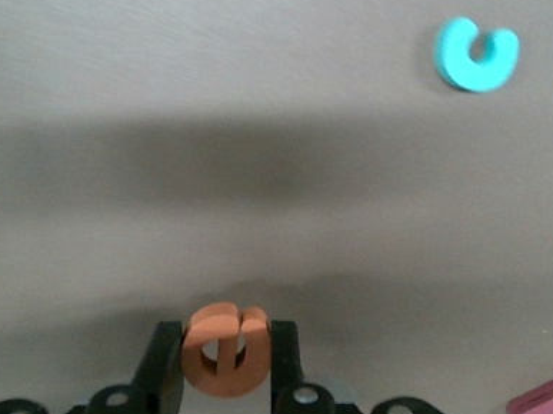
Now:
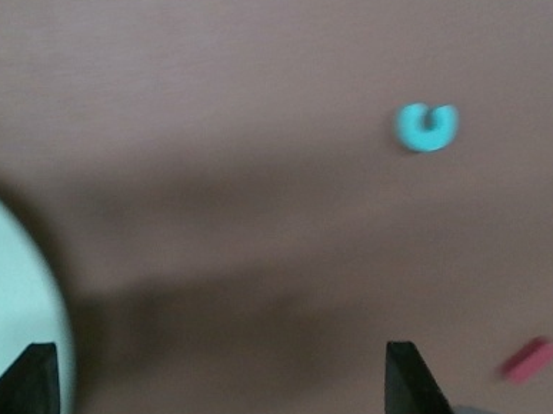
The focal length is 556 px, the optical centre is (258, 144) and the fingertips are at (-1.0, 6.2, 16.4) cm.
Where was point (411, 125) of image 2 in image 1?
[454, 50]
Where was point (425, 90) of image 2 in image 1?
[482, 5]
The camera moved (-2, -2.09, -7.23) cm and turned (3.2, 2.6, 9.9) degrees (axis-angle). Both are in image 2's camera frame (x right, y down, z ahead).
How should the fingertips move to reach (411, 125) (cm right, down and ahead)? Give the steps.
Same point in image 1: (454, 50)
Lens distortion: small
Without the rotation = (454, 50) rotated by (-3.2, -2.6, -9.9) degrees = (409, 53)
Parallax in y = 53 - 125 = -72 px
Pixels from centre = 53 - 144 = -91 px
Depth = (focal length × move down - pixels from centre × move ahead) / parallax = (556 × (-2.09) - (-91) × (-7.23)) / (-72) = (-1162.04 - 657.93) / (-72) = -1819.97 / (-72) = 25.3 cm
Right of the camera = (x - centre x) × depth / focal length = (411 - 258) × 25.3 / 556 = 7.0 cm
Down from the camera = (y - centre y) × depth / focal length = (125 - 144) × 25.3 / 556 = -0.9 cm
Offset = (right, down, depth) - fingertips = (7.0, -0.9, 25.3) - (-1.0, 6.2, 16.4) = (8.0, -7.1, 8.9) cm
Between the fingers? no
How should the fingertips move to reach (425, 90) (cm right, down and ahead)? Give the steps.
Same point in image 1: (482, 5)
Lens distortion: small
Without the rotation = (482, 5) rotated by (-3.2, -2.6, -9.9) degrees = (427, 6)
Parallax in y = 6 - 90 = -84 px
Pixels from centre = 6 - 144 = -138 px
Depth = (focal length × move down - pixels from centre × move ahead) / parallax = (556 × (-2.09) - (-138) × (-7.23)) / (-84) = (-1162.04 - 997.74) / (-84) = -2159.78 / (-84) = 25.7 cm
Right of the camera = (x - centre x) × depth / focal length = (425 - 258) × 25.7 / 556 = 7.7 cm
Down from the camera = (y - centre y) × depth / focal length = (90 - 144) × 25.7 / 556 = -2.5 cm
Offset = (right, down, depth) - fingertips = (7.7, -2.5, 25.7) - (-1.0, 6.2, 16.4) = (8.7, -8.7, 9.3) cm
Between the fingers? no
